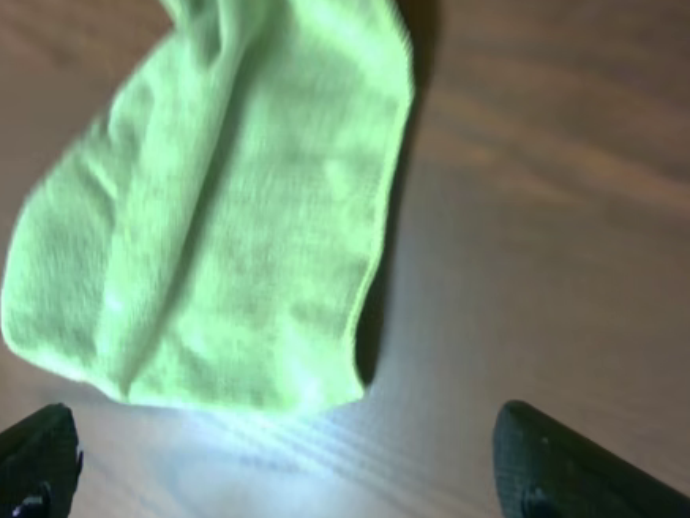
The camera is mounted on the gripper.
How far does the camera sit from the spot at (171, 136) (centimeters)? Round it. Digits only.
23

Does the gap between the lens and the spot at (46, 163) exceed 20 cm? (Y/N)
Y

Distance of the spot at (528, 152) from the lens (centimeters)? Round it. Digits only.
22

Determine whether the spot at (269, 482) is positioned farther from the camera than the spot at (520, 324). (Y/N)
Y

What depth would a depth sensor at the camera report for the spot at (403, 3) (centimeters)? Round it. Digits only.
22

